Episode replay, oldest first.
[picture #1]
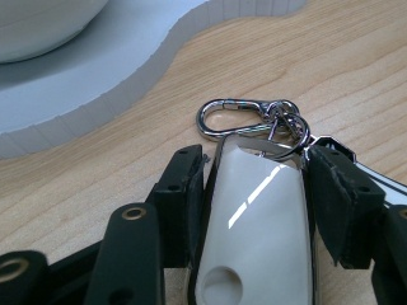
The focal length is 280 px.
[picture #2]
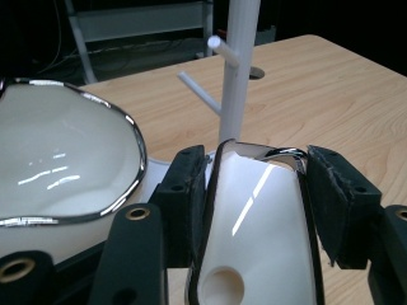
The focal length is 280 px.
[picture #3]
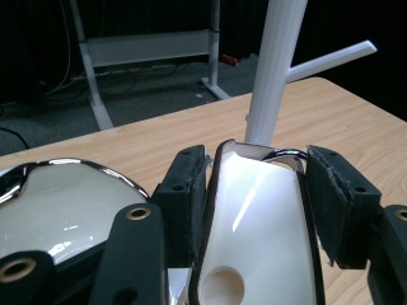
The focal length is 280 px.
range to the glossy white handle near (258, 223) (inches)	3.1
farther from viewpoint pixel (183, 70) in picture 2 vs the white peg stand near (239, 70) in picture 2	pixel (183, 70) in picture 2
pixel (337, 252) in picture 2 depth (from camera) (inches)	2.8
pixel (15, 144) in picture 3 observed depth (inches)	56.2
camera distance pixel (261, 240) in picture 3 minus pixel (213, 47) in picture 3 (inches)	-64.5
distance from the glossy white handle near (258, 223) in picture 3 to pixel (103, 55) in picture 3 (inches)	64.7
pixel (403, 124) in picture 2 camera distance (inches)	14.6
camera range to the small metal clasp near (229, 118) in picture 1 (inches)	5.1
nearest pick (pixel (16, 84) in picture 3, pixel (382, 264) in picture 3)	pixel (382, 264) in picture 3
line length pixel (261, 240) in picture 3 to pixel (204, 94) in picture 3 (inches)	71.4
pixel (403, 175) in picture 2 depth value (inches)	11.7
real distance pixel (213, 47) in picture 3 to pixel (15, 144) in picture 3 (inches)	46.6
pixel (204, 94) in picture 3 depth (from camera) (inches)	72.6
